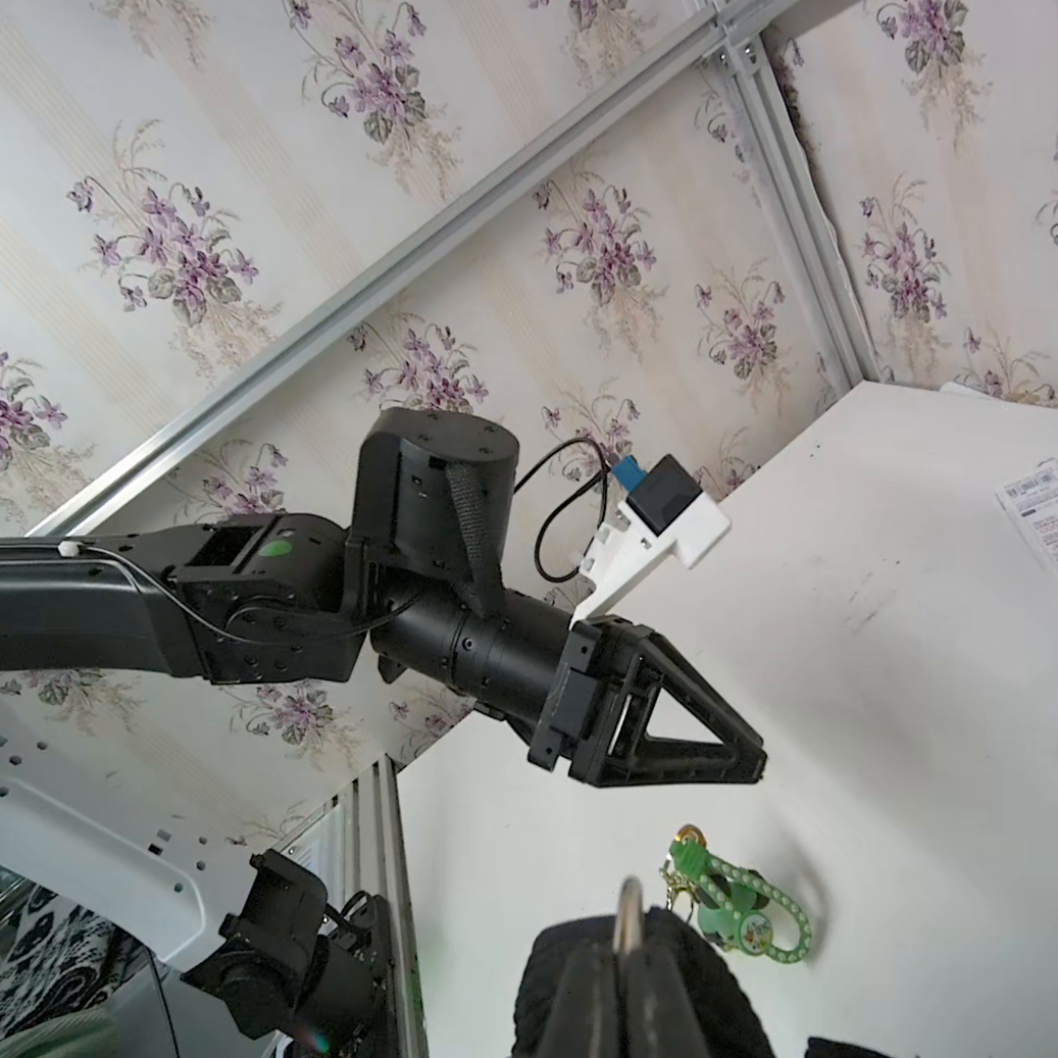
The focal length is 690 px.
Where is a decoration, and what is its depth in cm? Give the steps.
Location: (740, 911)
Endpoints: (667, 859), (807, 957)
Size in pixels = √((807 - 667)² + (957 - 859)²) = 171 px
True size ≈ 9.6 cm
Distance = focal length · true size / size in pixels = 690 · 9.6 / 171 = 38.7 cm
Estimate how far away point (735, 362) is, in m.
0.817
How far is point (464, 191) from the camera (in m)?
0.663
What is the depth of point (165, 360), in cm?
62.4
